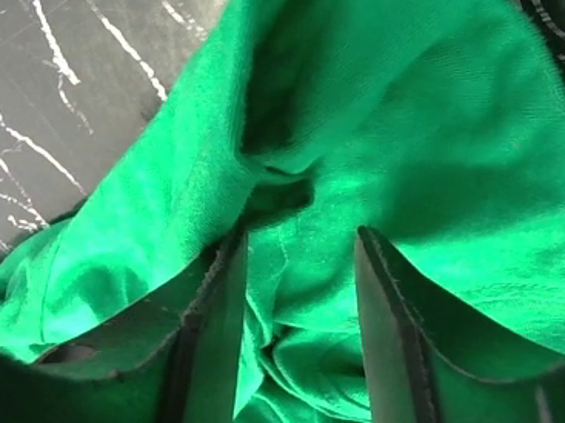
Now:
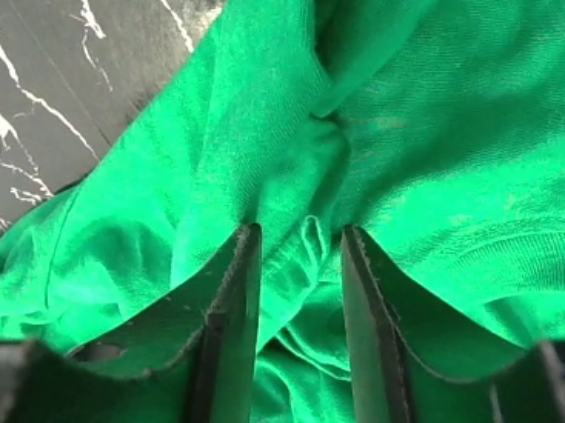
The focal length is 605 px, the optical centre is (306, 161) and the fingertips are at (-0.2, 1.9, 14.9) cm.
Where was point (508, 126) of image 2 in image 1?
[485, 200]
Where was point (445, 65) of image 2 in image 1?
[421, 129]
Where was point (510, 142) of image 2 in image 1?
[487, 216]
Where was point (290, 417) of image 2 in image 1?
out of view
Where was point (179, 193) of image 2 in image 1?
[155, 244]
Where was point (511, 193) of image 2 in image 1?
[495, 258]
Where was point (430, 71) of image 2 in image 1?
[405, 133]
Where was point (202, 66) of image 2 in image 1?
[169, 123]
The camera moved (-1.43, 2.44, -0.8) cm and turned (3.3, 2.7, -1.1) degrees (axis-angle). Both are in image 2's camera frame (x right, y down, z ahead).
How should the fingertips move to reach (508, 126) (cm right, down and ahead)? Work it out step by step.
Match in image 1: (485, 200)
Lens distortion: small
Corrected for the turn = (485, 200) rotated by (-3.3, -2.7, 1.1) degrees = (454, 238)
Parallax in y = 238 - 126 = 112 px
Pixels from centre = 238 - 161 = 77 px
Depth = (focal length * move down - pixels from centre * move ahead) / parallax = (605 * 2.44 - 77 * (-0.8)) / 112 = (1476.2 - (-61.6)) / 112 = 1537.8 / 112 = 13.7 cm
Right of the camera = (x - centre x) * depth / focal length = (508 - 306) * 13.7 / 605 = 4.6 cm
Down from the camera = (y - centre y) * depth / focal length = (126 - 161) * 13.7 / 605 = -0.8 cm
Offset = (right, down, depth) - fingertips = (4.6, -0.8, 13.7) - (-0.2, 1.9, 14.9) = (4.8, -2.7, -1.2) cm
Would the fingertips close on that exact spot? no
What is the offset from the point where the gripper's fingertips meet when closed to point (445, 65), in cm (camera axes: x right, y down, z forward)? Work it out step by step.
Match in image 1: (421, 129)
Lens distortion: small
Corrected for the turn = (421, 129) rotated by (-3.3, -2.7, 1.1) degrees = (392, 166)
Parallax in y = 166 - 65 = 101 px
Pixels from centre = 166 - 161 = 5 px
Depth = (focal length * move down - pixels from centre * move ahead) / parallax = (605 * 2.44 - 5 * (-0.8)) / 101 = (1476.2 - (-4)) / 101 = 1480.2 / 101 = 14.7 cm
Right of the camera = (x - centre x) * depth / focal length = (445 - 306) * 14.7 / 605 = 3.4 cm
Down from the camera = (y - centre y) * depth / focal length = (65 - 161) * 14.7 / 605 = -2.3 cm
Offset = (right, down, depth) - fingertips = (3.4, -2.3, 14.7) - (-0.2, 1.9, 14.9) = (3.6, -4.2, -0.2) cm
Would the fingertips close on that exact spot? no
